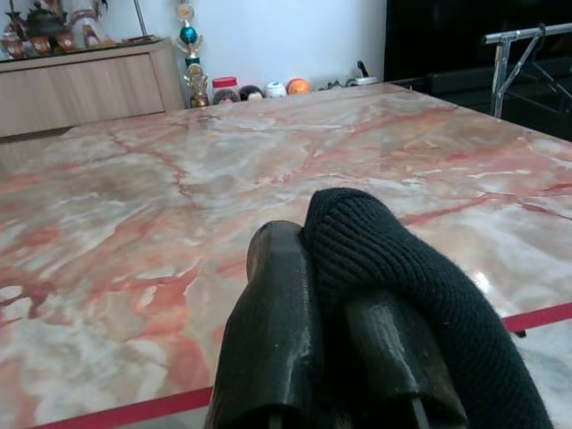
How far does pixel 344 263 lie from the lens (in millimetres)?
67

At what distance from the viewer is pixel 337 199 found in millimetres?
79

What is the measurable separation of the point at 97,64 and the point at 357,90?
674mm

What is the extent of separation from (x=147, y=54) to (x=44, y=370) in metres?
0.885

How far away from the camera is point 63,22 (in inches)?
38.16

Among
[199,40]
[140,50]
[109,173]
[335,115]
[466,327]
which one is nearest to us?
[466,327]

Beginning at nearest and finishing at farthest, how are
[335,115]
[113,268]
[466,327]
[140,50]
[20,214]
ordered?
[466,327], [113,268], [20,214], [335,115], [140,50]

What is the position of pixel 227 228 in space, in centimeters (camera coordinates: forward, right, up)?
(39.6, -6.8, -1.3)

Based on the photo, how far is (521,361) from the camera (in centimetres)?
7.0

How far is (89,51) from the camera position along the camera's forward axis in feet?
3.006

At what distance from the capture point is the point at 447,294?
0.065m

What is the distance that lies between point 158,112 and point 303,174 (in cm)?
66.6

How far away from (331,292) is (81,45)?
1336 millimetres

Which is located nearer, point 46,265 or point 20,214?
point 46,265

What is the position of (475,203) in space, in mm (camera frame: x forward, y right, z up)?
(394, 199, 15)

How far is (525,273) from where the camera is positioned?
28.9cm

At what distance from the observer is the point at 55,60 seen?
89.8cm

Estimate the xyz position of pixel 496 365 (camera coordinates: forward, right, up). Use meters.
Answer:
(0.066, 0.038, -0.027)

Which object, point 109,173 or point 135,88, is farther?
point 135,88

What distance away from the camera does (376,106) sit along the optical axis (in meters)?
0.813

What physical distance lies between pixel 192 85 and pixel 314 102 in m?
0.702

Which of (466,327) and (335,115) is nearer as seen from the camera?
(466,327)

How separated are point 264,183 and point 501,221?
0.282m
